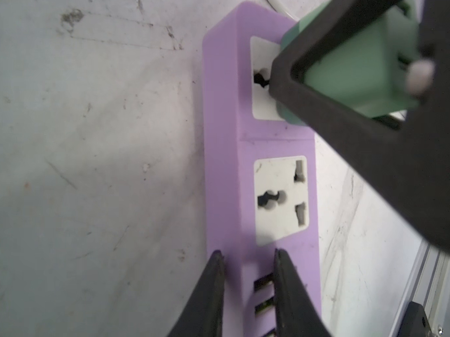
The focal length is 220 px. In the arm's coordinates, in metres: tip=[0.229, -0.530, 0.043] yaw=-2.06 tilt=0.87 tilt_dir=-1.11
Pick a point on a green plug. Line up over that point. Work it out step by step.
Green plug: pixel (359, 71)
Going straight down, the gripper lands at: (249, 266)
Error right in the image ≈ 0.006 m
Error up in the image ≈ 0.063 m
Image right, in the arm's axes = (cos(yaw), sin(yaw)) = (cos(-2.06), sin(-2.06)) = (-0.470, -0.883)
Image up, in the arm's axes = (-sin(yaw), cos(yaw)) = (0.883, -0.470)
Move = error right * image right + error up * image up = 0.006 * (-0.470, -0.883) + 0.063 * (0.883, -0.470) = (0.053, -0.035) m
New position = tip + move = (0.229, -0.530) + (0.053, -0.035) = (0.282, -0.565) m
Distance to move = sqrt(0.053^2 + (-0.035)^2) = 0.064 m
Lined up before the move (within 0.02 m)? 0.064 >= 0.02, so no
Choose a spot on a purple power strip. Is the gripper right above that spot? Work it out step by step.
Purple power strip: pixel (243, 138)
Going straight down, the gripper lands at: (249, 266)
Error right in the image ≈ -0.009 m
Error up in the image ≈ 0.049 m
Image right, in the arm's axes = (cos(yaw), sin(yaw)) = (cos(-2.06), sin(-2.06)) = (-0.470, -0.883)
Image up, in the arm's axes = (-sin(yaw), cos(yaw)) = (0.883, -0.470)
Move = error right * image right + error up * image up = -0.009 * (-0.470, -0.883) + 0.049 * (0.883, -0.470) = (0.047, -0.015) m
New position = tip + move = (0.229, -0.530) + (0.047, -0.015) = (0.276, -0.545) m
Distance to move = sqrt(0.047^2 + (-0.015)^2) = 0.049 m
Lined up (within 0.02 m)? 0.049 >= 0.02, so no
